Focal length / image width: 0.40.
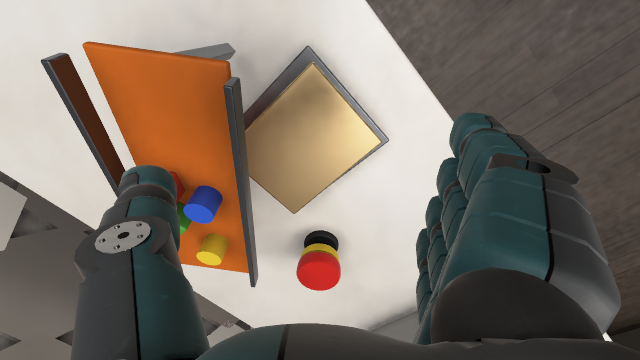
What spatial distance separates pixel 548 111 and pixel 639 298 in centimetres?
174.5

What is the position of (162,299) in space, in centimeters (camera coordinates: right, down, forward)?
(-4.9, 3.7, 8.4)

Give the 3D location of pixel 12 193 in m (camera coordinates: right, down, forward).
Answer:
(-0.856, 0.038, 0.751)

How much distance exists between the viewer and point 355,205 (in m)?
0.537

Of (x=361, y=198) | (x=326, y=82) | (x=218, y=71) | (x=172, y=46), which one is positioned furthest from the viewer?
(x=361, y=198)

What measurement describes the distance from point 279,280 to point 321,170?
0.361 metres

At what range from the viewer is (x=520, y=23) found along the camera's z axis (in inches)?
45.10

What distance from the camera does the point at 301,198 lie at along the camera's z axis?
0.466 metres

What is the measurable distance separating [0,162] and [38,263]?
0.316m

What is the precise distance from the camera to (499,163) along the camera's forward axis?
9.1cm

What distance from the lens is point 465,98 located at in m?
1.314

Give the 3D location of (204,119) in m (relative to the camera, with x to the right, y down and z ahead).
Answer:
(-0.117, -0.062, 0.274)

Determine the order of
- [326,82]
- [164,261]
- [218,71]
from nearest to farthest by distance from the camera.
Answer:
[164,261] → [218,71] → [326,82]

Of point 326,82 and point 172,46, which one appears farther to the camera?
point 172,46

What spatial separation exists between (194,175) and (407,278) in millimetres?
525

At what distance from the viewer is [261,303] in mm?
718

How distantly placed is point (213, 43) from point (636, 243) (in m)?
2.546

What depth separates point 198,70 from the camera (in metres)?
0.241

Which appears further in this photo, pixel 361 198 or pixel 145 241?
pixel 361 198

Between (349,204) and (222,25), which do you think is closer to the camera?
(222,25)

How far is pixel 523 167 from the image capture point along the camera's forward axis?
9.7 cm

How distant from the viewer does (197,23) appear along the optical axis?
1.292 feet
